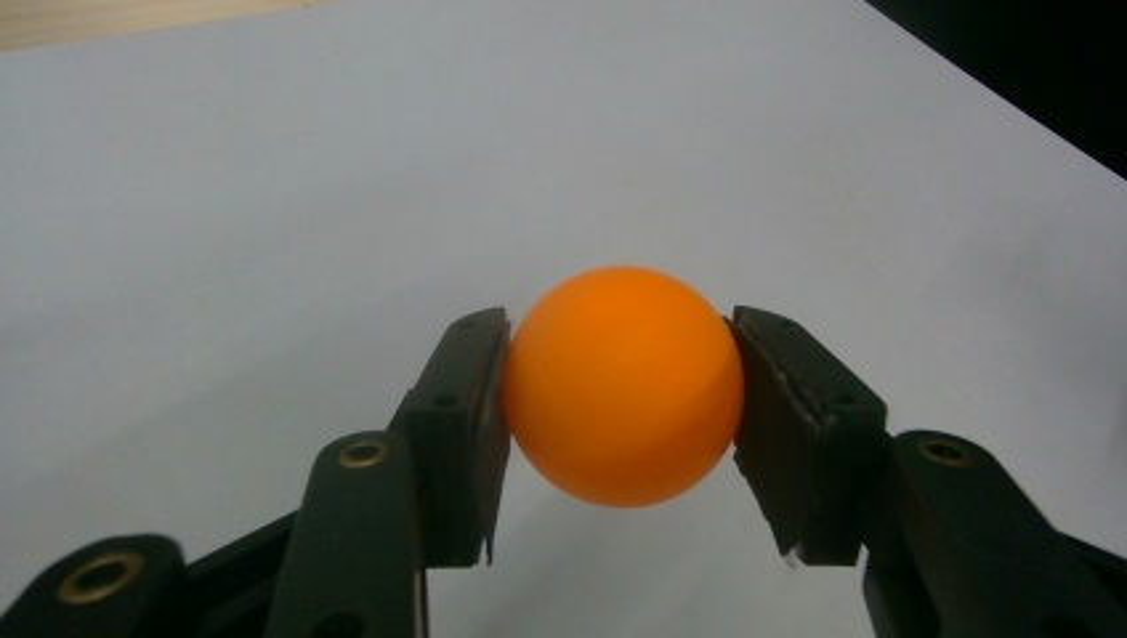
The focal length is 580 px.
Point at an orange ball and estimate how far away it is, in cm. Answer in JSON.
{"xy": [623, 370], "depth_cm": 7.0}
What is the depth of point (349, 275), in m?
0.20
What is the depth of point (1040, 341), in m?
0.28
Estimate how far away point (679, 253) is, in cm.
24.8
